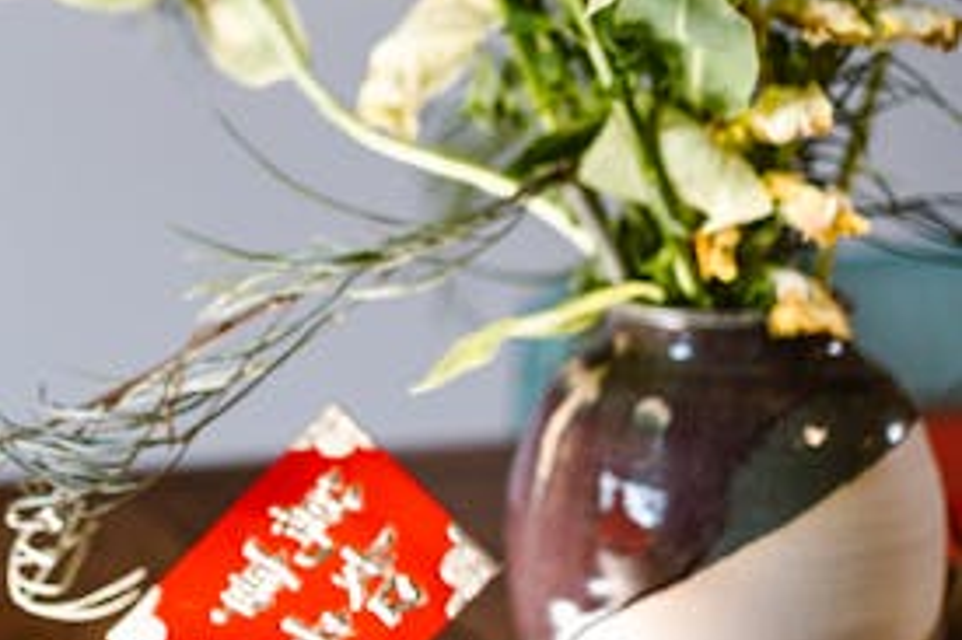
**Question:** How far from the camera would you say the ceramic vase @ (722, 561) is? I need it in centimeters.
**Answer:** 119.0 cm.

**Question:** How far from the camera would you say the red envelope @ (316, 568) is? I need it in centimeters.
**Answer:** 116.6 cm.

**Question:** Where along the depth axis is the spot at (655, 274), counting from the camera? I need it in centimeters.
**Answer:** 123.9 cm.

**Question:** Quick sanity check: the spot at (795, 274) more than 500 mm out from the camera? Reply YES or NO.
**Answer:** YES.

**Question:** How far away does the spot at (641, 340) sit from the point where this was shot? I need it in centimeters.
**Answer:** 121.8 cm.

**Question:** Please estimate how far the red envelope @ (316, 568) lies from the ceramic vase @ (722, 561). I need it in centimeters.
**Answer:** 11.9 cm.

